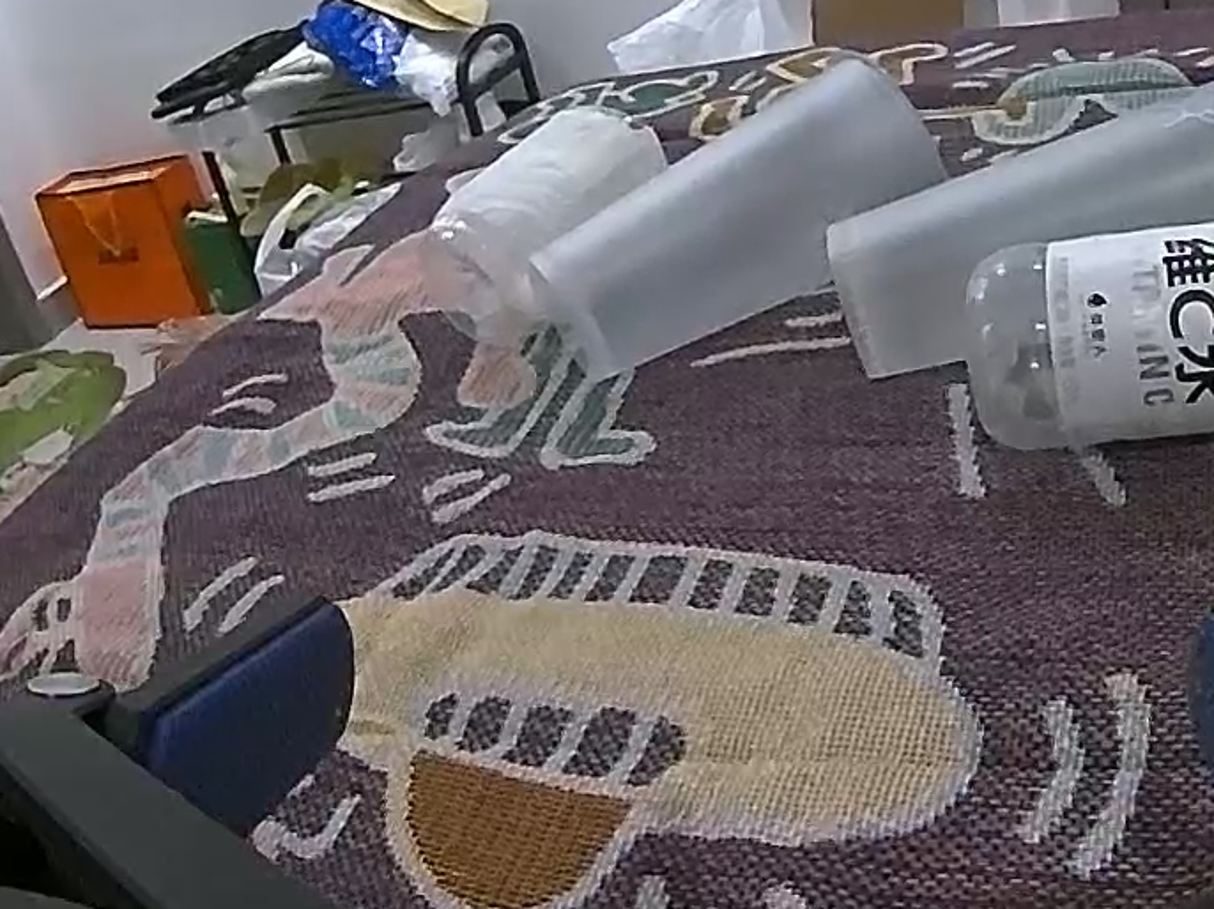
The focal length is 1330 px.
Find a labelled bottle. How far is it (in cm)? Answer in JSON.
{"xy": [1209, 324], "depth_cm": 34.6}
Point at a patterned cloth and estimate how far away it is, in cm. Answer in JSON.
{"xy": [745, 667], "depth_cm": 33.9}
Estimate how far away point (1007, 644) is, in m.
0.32
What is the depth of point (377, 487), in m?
0.46
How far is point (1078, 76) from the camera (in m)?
0.65
